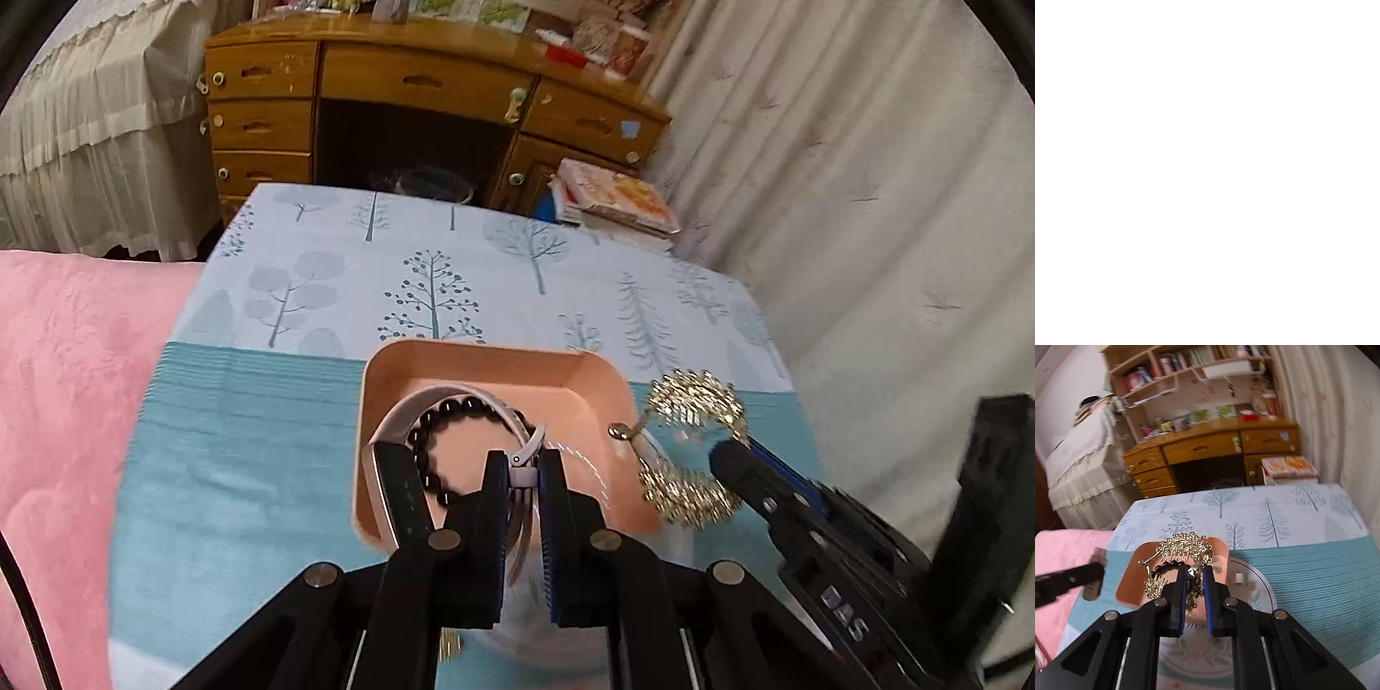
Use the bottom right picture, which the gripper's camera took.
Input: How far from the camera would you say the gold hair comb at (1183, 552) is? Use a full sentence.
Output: In this image, the depth of the gold hair comb at (1183, 552) is roughly 5.4 in.
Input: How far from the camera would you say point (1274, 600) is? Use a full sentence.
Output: In this image, the depth of point (1274, 600) is roughly 7.8 in.
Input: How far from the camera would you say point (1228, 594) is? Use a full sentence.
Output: In this image, the depth of point (1228, 594) is roughly 3.4 in.
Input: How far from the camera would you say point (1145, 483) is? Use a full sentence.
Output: In this image, the depth of point (1145, 483) is roughly 45.7 in.
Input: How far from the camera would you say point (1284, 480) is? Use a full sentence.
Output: In this image, the depth of point (1284, 480) is roughly 25.7 in.
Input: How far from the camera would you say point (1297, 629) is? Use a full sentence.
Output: In this image, the depth of point (1297, 629) is roughly 2.0 in.
